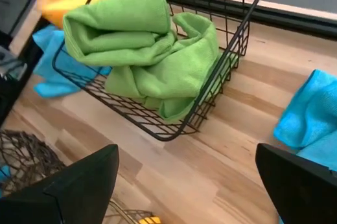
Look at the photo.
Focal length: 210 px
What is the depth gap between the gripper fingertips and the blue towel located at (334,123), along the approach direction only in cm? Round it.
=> Still 15 centimetres.
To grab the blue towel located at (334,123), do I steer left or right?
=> Right!
